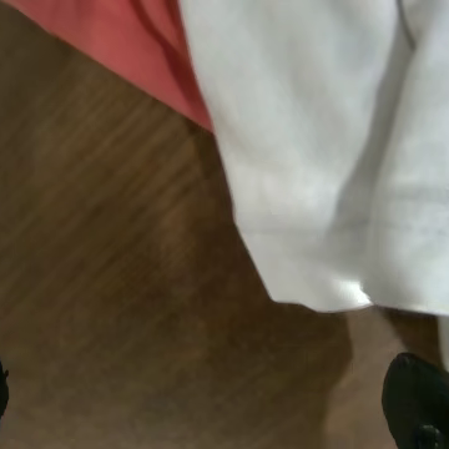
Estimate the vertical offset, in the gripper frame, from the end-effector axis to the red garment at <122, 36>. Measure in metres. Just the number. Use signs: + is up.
0.07
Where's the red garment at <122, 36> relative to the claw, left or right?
left
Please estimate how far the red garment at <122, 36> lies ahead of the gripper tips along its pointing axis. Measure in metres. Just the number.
0.06
